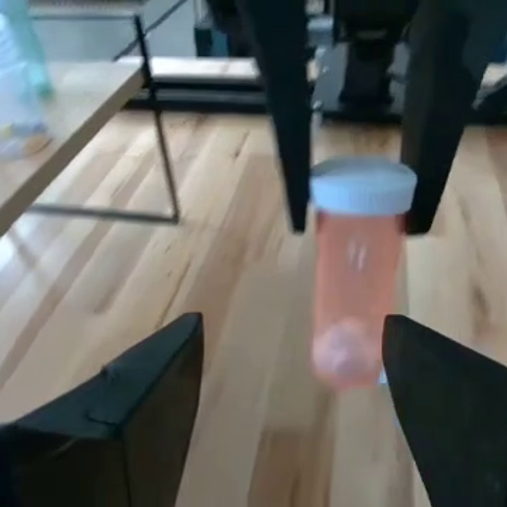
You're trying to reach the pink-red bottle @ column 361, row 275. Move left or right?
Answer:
Right, judging by the image.
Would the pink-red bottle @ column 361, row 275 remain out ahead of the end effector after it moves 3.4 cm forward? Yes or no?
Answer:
No
